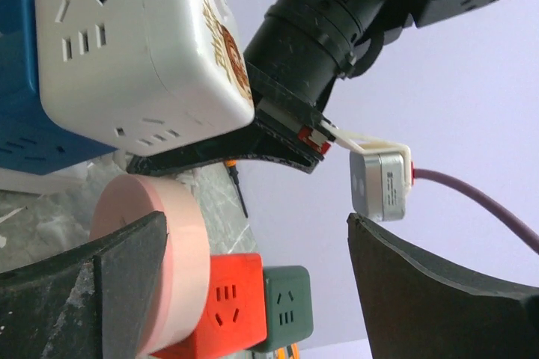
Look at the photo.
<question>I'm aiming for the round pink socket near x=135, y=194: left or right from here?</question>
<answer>Left</answer>
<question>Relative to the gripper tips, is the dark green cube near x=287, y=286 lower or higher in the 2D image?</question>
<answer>Lower</answer>
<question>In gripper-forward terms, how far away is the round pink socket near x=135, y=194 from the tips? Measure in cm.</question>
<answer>2.0 centimetres</answer>
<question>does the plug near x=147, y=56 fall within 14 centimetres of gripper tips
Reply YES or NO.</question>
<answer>YES</answer>
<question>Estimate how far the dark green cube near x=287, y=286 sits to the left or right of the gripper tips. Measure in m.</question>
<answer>0.020 metres to the right</answer>
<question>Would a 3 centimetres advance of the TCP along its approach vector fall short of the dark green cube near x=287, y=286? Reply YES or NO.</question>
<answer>NO</answer>
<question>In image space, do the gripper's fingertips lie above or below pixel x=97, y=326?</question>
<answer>Above</answer>
